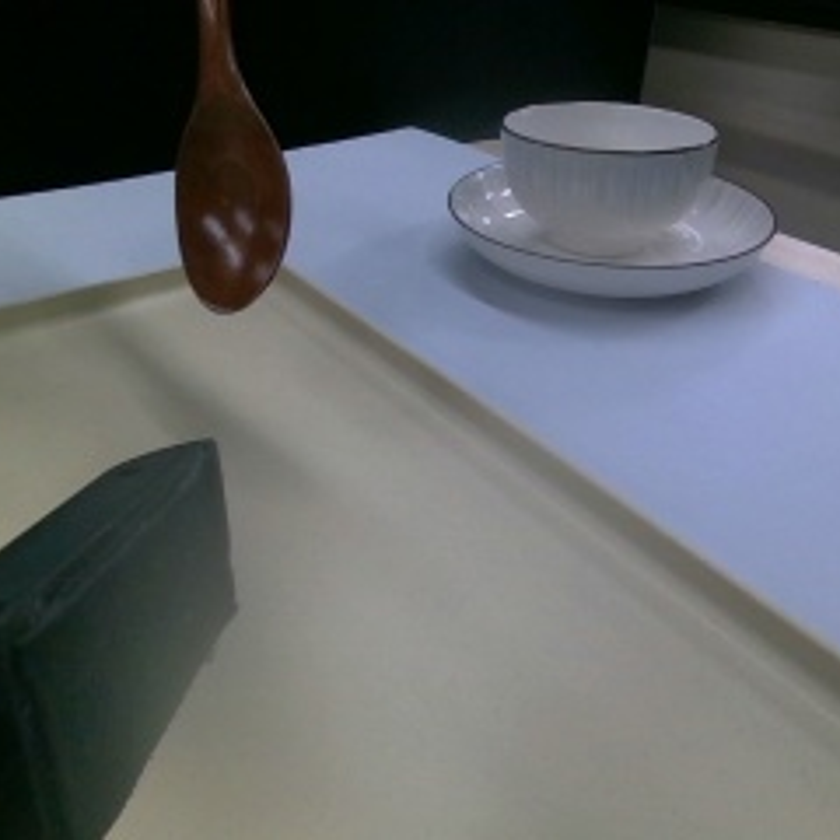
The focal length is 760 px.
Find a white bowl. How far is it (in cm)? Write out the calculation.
Pixel: (607, 162)
Endpoints: (509, 178), (708, 178)
Apparent size = 708 - 509 = 199 px
Physical size ≈ 10.1 cm
Depth = focal length · physical size / apparent size = 760 · 10.1 / 199 = 38.6 cm
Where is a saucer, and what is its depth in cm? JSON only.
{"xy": [712, 239], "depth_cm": 43.3}
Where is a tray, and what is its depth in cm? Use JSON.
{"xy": [495, 673], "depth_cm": 20.1}
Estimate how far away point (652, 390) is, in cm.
32.2
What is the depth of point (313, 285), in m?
0.36
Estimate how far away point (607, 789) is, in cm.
17.6
